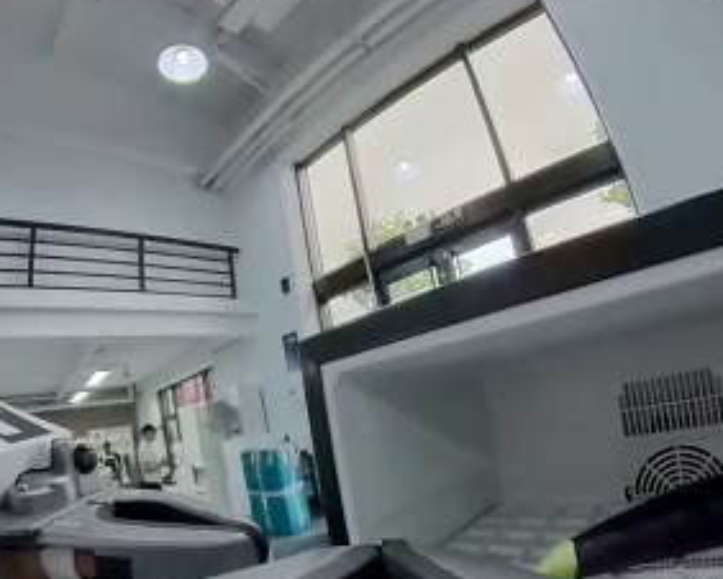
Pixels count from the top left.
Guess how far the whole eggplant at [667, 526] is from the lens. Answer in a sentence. It's roughly 0.15 m from the lens.
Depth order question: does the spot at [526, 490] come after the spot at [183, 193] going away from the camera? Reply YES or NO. NO.
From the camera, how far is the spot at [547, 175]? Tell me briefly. Approximately 3.08 m.
